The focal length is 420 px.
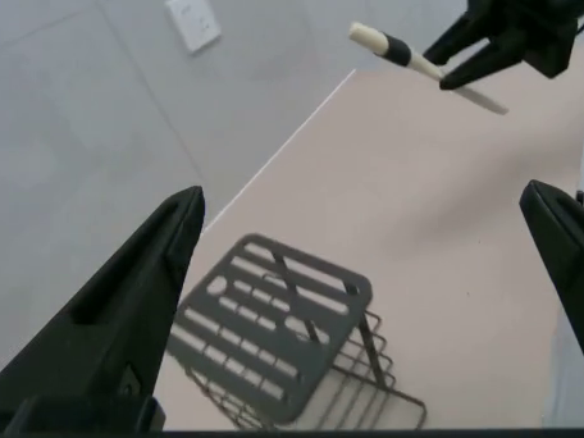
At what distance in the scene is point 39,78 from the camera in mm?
608

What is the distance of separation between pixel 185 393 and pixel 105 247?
0.847ft

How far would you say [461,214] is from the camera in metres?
0.635

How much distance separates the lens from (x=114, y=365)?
0.079 metres

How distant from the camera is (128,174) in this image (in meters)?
0.710

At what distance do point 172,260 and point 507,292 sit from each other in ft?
1.612

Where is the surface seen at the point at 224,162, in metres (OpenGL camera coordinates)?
(-0.136, 0.117, -0.888)

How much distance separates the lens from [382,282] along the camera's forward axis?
584mm

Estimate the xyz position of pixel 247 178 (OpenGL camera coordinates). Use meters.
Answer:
(-0.094, 0.088, -0.938)

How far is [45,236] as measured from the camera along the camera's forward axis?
0.607 metres

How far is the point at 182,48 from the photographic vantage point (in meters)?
0.806

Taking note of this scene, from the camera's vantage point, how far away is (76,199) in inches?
25.29

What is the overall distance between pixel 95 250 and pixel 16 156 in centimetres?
16.2

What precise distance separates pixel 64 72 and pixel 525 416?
2.370 ft

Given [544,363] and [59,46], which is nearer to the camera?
[544,363]

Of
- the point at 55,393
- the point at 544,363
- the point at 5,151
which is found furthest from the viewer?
the point at 5,151
